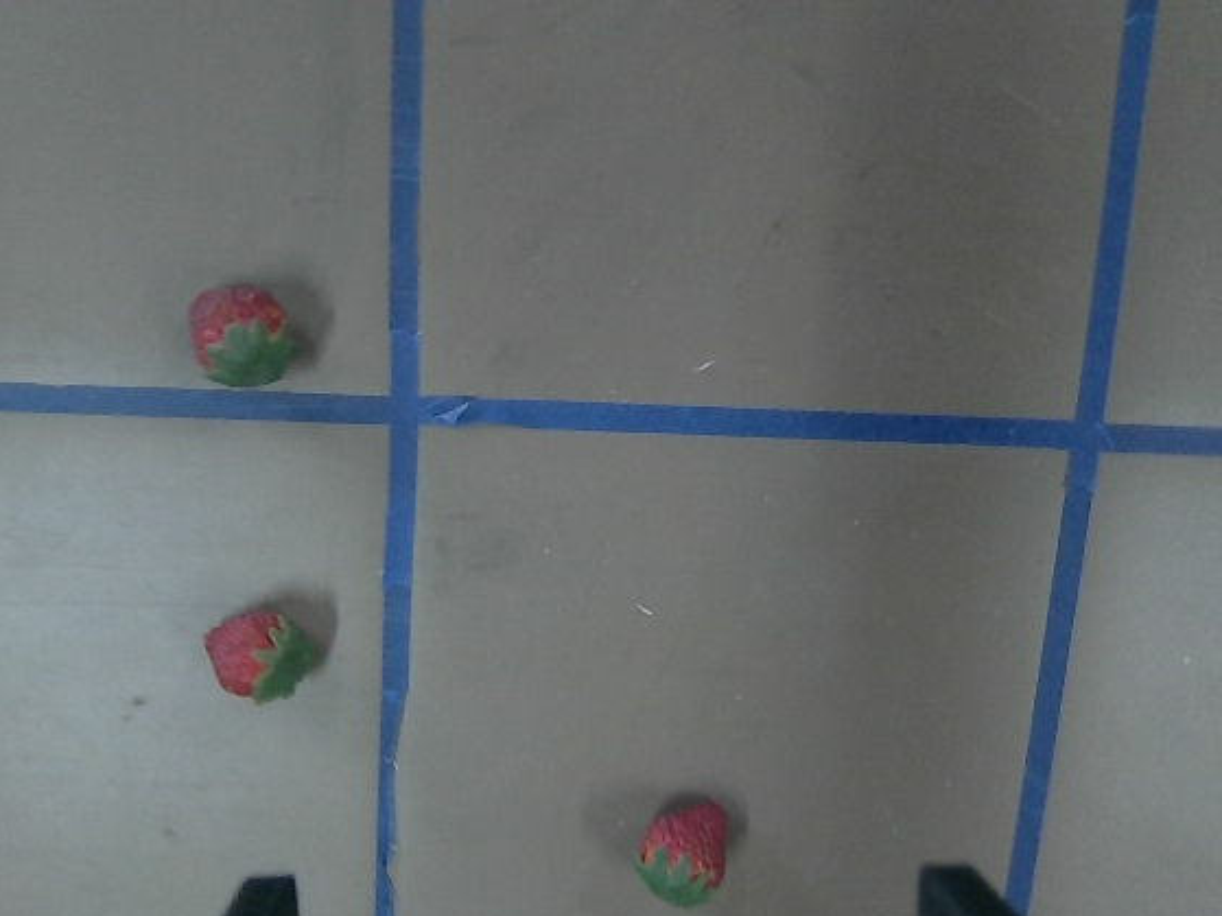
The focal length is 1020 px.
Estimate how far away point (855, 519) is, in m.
0.357
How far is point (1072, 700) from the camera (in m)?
0.371
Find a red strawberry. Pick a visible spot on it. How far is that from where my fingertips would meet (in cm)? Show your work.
Where the fingertips would meet: at (602, 893), depth ≈ 16.0 cm
Red strawberry: at (680, 862), depth ≈ 35.2 cm
Ahead = object depth - fingertip depth = 35.2 - 16.0 = 19.2 cm
Right of the fingertips ≈ 4.2 cm
Down from the fingertips ≈ 5.8 cm
Distance = sqrt(ahead^2 + right^2 + down^2) = sqrt(19.2^2 + 4.2^2 + 5.8^2) = 20.5 cm
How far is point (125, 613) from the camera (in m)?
0.362
